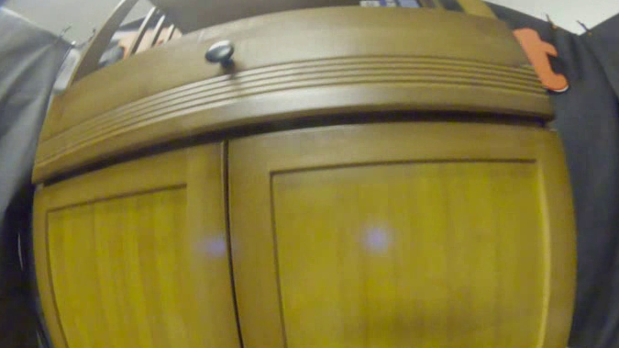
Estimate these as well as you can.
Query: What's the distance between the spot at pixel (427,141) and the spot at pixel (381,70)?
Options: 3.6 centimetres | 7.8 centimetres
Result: 7.8 centimetres
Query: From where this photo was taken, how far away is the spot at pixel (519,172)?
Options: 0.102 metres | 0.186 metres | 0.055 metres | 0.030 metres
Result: 0.186 metres
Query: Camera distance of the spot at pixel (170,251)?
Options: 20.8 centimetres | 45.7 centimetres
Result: 20.8 centimetres
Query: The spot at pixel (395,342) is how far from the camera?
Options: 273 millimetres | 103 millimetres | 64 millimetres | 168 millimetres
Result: 168 millimetres
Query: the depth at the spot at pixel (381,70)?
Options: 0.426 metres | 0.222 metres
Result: 0.222 metres
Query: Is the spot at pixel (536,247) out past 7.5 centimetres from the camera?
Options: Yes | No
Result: Yes
